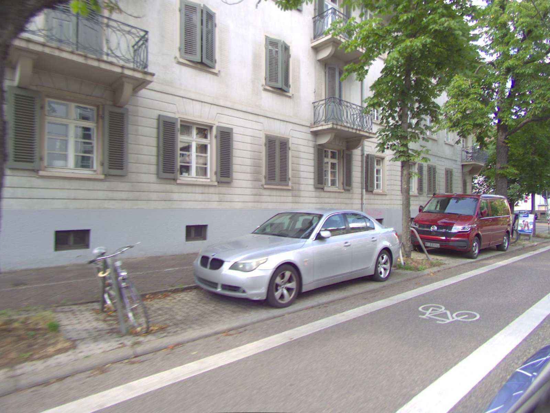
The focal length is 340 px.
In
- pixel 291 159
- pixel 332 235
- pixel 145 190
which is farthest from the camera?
pixel 291 159

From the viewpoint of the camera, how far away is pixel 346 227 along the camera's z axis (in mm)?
7483

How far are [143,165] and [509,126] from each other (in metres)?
16.4

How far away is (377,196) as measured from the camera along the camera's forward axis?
16.8 meters

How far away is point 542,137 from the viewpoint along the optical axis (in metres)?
19.0

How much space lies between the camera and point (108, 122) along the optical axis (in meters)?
8.15

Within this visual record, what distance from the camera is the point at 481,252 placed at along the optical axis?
425 inches

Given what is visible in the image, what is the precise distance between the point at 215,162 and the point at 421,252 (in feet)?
24.1

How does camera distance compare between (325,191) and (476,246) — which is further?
(325,191)

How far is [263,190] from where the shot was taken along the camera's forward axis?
11.7 metres

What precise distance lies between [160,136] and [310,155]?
6.26 meters

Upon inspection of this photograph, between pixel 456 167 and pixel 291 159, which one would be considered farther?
pixel 456 167

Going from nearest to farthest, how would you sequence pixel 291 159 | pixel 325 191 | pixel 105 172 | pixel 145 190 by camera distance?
pixel 105 172
pixel 145 190
pixel 291 159
pixel 325 191

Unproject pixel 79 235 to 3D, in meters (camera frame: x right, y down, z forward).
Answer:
(-4.66, 0.67, 7.88)

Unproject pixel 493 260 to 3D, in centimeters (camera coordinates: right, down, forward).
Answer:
(649, 154, 1061)

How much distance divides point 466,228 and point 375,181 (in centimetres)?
670

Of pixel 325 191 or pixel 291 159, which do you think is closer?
pixel 291 159

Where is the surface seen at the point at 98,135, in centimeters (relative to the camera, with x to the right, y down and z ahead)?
(-432, -167, 807)

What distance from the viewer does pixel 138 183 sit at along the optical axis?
28.8 feet

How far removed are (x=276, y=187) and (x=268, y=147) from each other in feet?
4.55

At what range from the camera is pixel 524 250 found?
13.4 m

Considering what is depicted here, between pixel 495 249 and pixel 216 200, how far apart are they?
409 inches

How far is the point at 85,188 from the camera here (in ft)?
25.8
